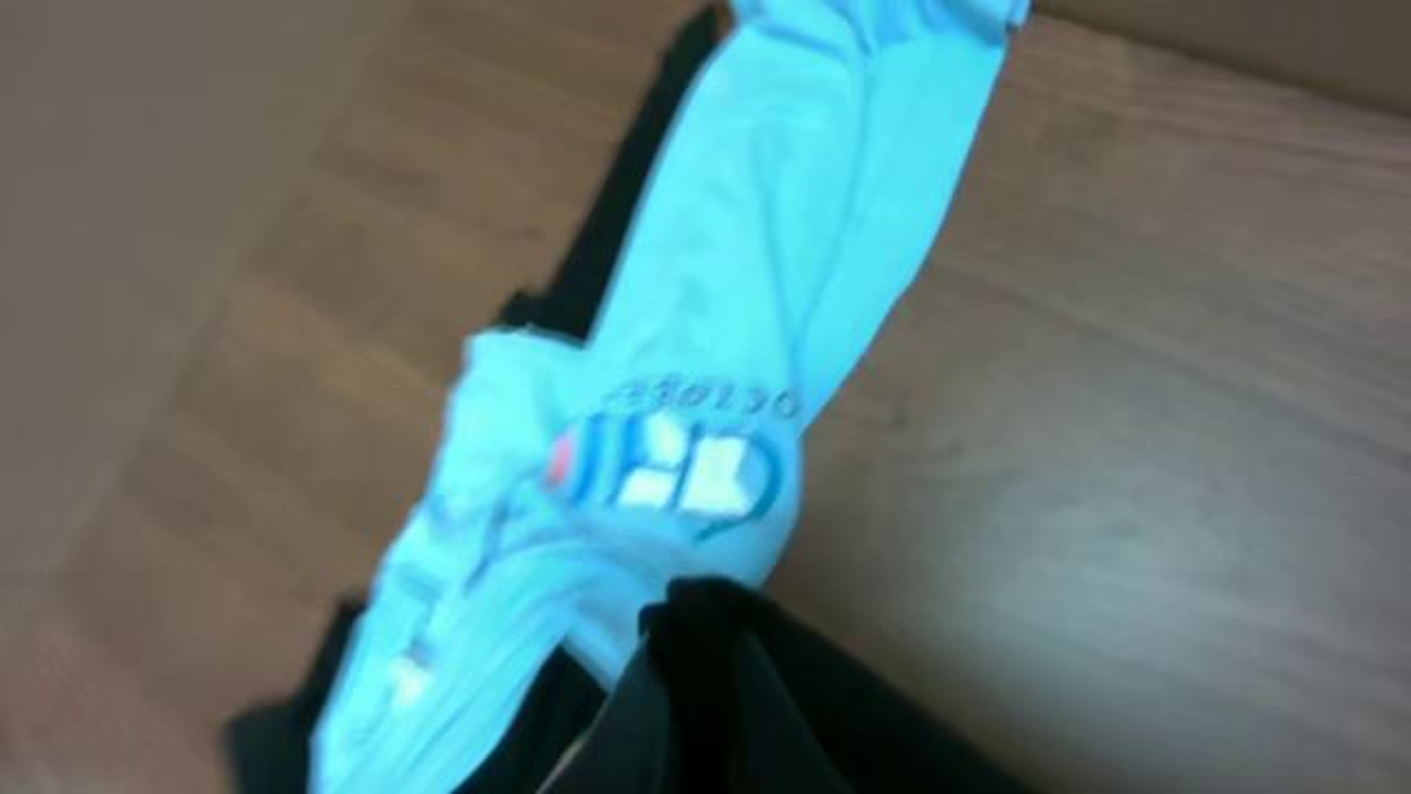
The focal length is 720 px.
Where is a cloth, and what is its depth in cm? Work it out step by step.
Position in the image: (614, 484)
Endpoints: (524, 331), (800, 464)
Size in pixels = sqrt((800 - 524)^2 + (464 - 331)^2) = 306 px
Real size: about 18.6 cm
Depth = focal length * real size / size in pixels = 720 * 18.6 / 306 = 43.8 cm
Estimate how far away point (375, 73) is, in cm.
54.3
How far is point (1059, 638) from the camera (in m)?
0.360
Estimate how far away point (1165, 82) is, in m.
0.401
